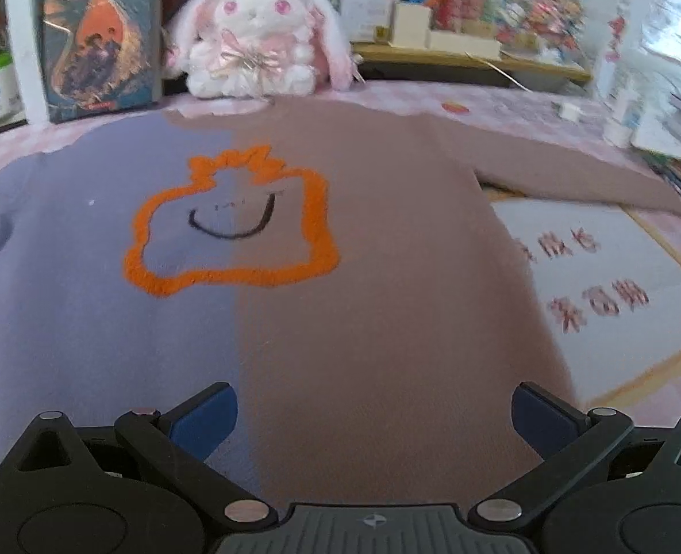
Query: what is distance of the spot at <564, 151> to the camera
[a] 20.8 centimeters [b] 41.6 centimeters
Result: b
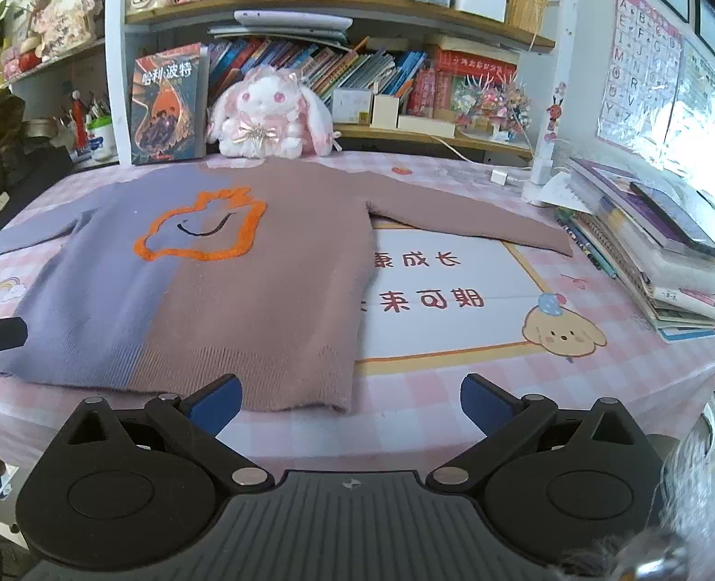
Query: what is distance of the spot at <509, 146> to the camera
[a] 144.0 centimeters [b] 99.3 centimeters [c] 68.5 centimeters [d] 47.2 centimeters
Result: c
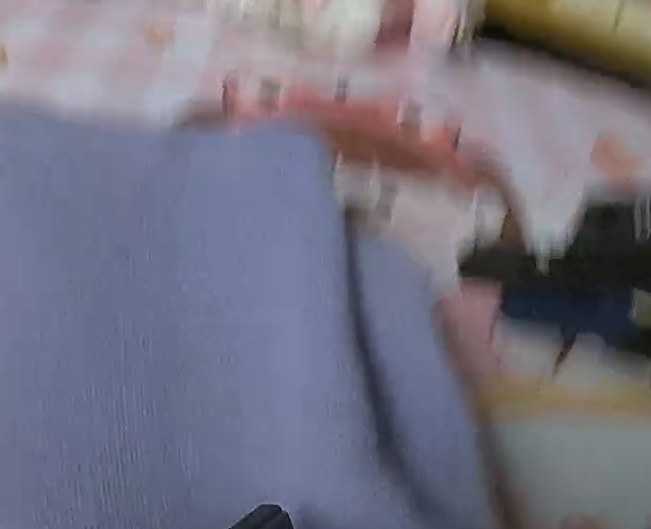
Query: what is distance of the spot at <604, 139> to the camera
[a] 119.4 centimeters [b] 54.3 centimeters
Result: b
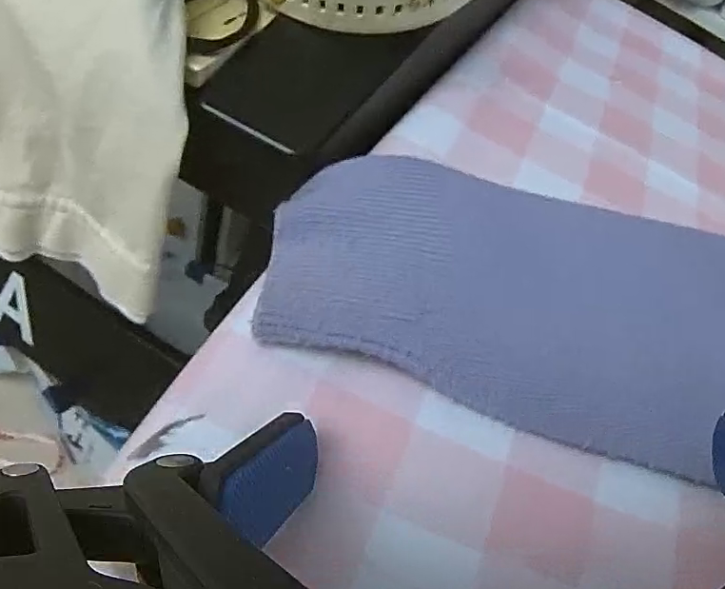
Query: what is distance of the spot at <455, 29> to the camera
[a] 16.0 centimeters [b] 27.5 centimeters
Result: b
